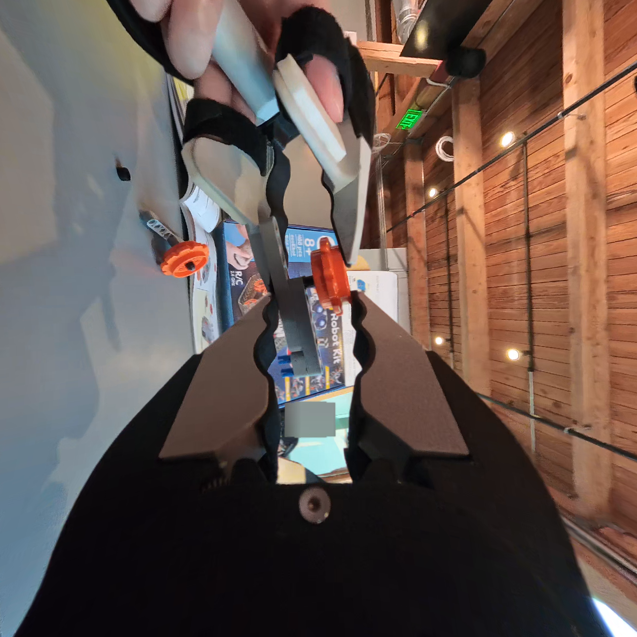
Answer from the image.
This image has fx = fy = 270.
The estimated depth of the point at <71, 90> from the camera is 4.9 inches.
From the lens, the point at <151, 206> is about 7.9 inches away.
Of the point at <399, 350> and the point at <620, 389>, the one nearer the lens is the point at <399, 350>.
